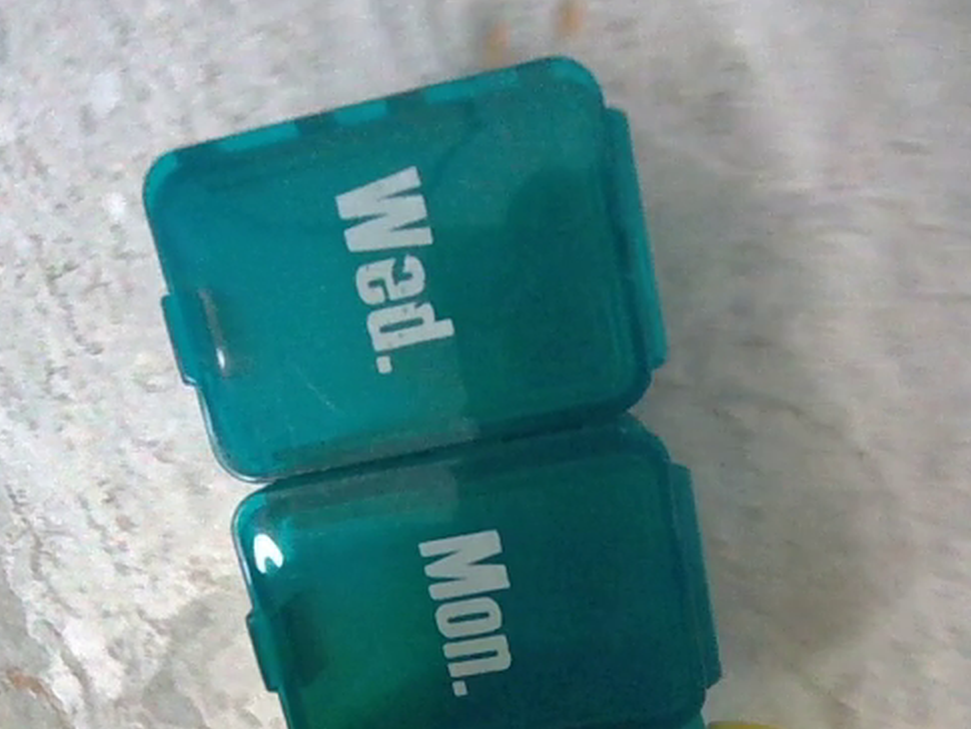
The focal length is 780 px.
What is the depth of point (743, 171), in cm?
8.6
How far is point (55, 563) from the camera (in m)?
0.11
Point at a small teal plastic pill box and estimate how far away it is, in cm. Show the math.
Location: (403, 273)
Edge pixels: (166, 321), (643, 225)
Apparent size = √((643 − 166)² + (321 − 225)²) = 487 px
Physical size ≈ 4.0 cm
Distance = focal length × physical size ÷ apparent size = 780 × 4.0 ÷ 487 = 6.4 cm
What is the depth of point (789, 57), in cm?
8.3
